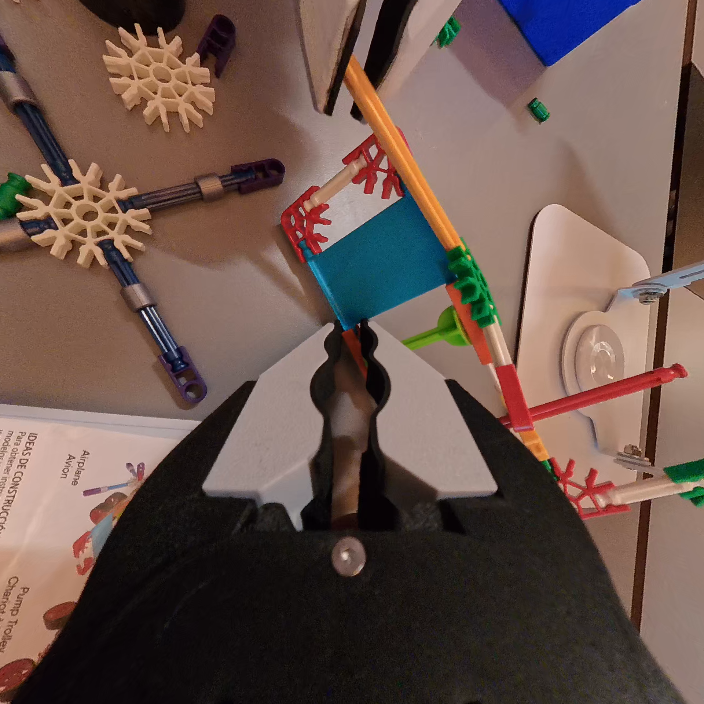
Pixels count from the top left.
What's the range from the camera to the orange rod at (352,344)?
approx. 148 millimeters
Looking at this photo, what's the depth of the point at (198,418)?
approx. 129 millimeters
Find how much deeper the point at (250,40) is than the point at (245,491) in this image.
approx. 77 millimeters
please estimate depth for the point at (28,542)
approx. 93 millimeters
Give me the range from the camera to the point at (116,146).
approx. 118 millimeters
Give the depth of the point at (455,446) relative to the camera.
approx. 73 millimeters
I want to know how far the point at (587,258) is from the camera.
approx. 241 millimeters
